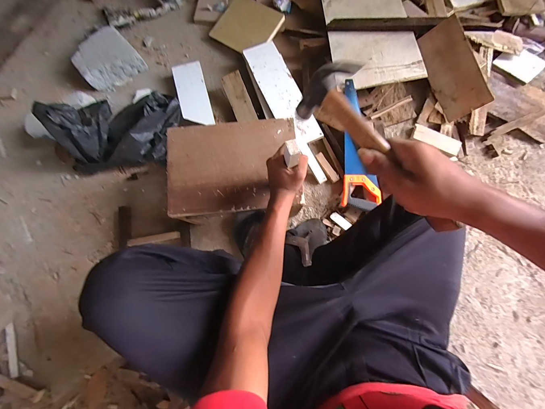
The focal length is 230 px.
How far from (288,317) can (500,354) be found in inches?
29.90

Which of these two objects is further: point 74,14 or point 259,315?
point 74,14

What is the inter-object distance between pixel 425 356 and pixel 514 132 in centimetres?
87.8

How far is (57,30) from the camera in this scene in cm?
92.9

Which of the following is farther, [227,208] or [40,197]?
[40,197]

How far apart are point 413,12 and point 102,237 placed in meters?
1.268

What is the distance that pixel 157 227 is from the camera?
765 millimetres

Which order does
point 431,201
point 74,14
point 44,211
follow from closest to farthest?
1. point 431,201
2. point 44,211
3. point 74,14

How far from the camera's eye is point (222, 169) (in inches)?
21.86

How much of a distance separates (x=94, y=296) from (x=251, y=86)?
766mm

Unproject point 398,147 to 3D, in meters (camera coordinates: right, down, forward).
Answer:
(0.145, -0.066, 0.266)

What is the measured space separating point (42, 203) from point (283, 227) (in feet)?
2.817

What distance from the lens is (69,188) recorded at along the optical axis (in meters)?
0.783

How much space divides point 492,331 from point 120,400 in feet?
3.707

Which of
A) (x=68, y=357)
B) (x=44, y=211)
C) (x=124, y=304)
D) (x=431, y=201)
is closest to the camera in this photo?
(x=431, y=201)

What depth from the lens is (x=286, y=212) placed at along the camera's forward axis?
1.450ft

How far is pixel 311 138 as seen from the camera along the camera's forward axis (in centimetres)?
74.1

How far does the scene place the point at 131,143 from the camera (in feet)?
2.371

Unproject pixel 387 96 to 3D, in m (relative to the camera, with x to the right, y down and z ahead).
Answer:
(0.397, -0.372, 0.796)

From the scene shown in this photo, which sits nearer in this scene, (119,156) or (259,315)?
(259,315)

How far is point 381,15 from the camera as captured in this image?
0.778 metres

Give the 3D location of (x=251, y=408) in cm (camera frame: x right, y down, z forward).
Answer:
(-2.0, 18.9, 21.5)

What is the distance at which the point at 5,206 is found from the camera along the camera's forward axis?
77.4 cm
